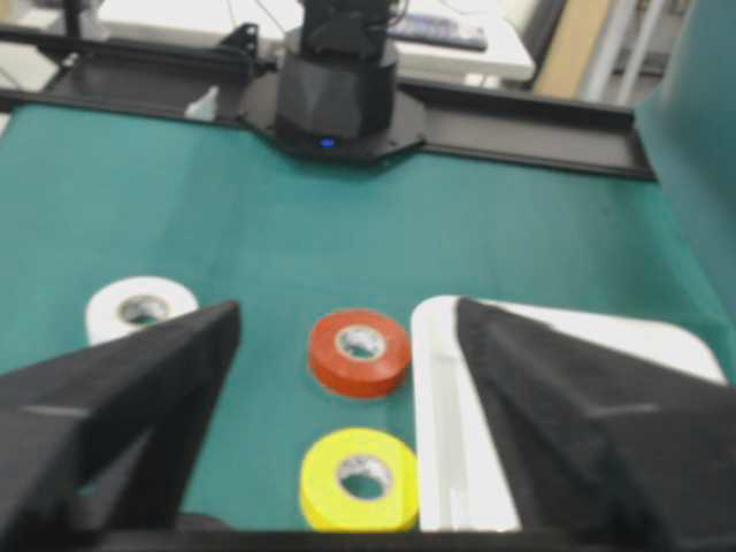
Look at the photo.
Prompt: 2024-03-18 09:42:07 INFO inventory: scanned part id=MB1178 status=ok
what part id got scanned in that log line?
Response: MB1178

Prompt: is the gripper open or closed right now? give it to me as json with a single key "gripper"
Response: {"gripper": "open"}

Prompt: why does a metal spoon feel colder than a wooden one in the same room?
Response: metal conducts heat away from your hand faster than wood does.

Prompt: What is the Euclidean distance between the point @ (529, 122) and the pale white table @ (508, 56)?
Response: That's roughly 294 millimeters.

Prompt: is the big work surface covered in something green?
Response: yes, it's green

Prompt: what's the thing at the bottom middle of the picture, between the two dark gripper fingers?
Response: it's a yellow roll of tape.

